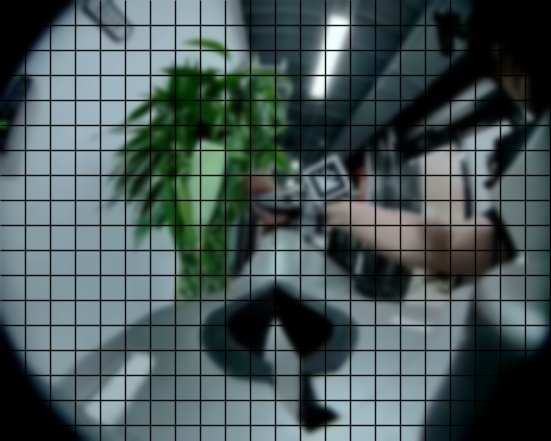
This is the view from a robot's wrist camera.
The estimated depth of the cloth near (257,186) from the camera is 28.4 centimetres.
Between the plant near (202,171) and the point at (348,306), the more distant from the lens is the plant near (202,171).
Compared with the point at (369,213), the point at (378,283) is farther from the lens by 127.1 centimetres.
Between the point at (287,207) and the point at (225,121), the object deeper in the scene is the point at (225,121).
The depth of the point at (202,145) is 17.2 centimetres.
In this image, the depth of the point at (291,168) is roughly 40.4 centimetres.
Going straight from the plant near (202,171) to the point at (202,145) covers 5.2 centimetres.
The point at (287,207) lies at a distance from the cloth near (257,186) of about 8.2 centimetres.
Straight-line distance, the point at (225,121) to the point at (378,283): 237.6 centimetres.
